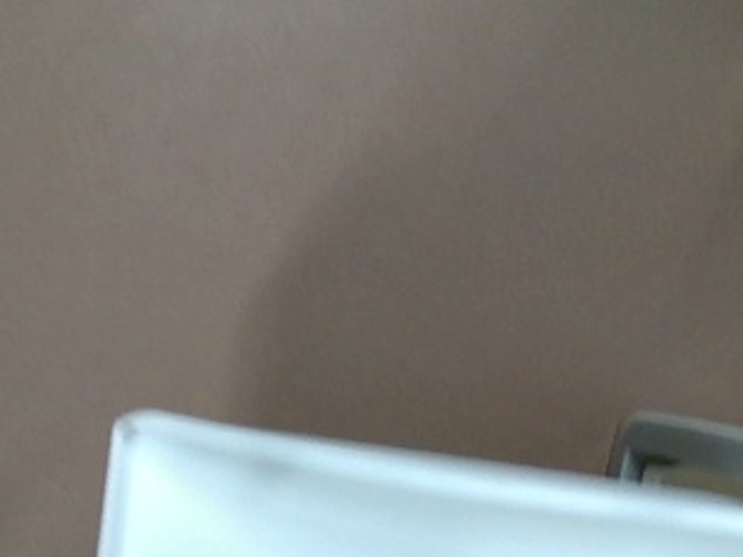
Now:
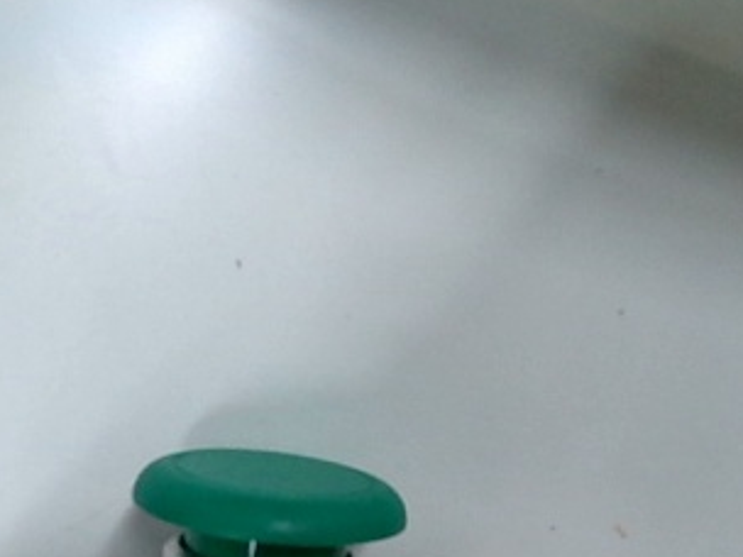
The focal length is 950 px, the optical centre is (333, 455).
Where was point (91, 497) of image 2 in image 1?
out of view
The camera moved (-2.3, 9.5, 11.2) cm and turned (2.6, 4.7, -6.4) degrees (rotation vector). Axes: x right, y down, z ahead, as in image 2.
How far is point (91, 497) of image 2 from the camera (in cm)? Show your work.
In image 1: out of view, so can't triangulate
Depth ≈ 15.3 cm
